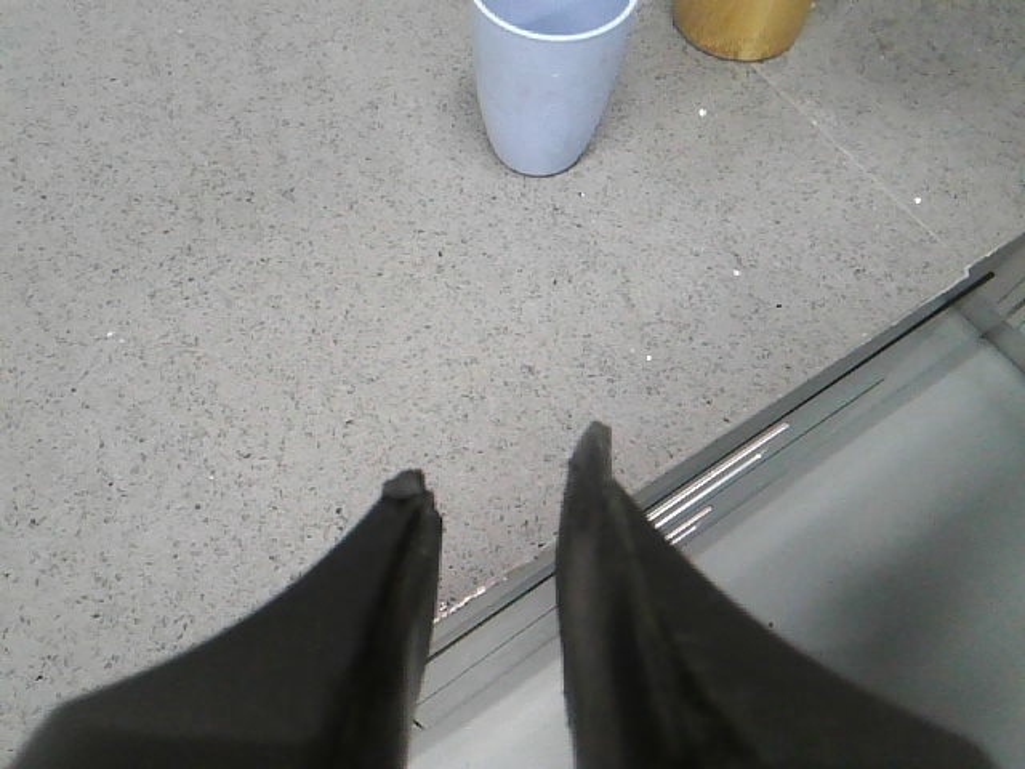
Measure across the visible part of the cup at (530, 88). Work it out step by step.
Actual size ~ 6.6 cm
Opposite edges: (478, 88), (612, 88)
Size in the image = 612 - 478 = 134 px
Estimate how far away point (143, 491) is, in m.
0.348
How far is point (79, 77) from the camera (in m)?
0.461
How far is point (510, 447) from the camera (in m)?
0.363
